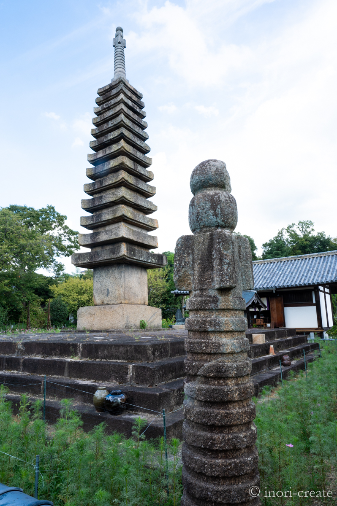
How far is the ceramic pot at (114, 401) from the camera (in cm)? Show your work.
Edge pixels: (115, 390), (115, 415)
True size ≈ 30.9 cm
Size in pixels = 415 − 390 = 25 px
Focal length ≈ 300 px
Depth = focal length × true size / size in pixels = 300 × 30.9 / 25 = 370.8 cm
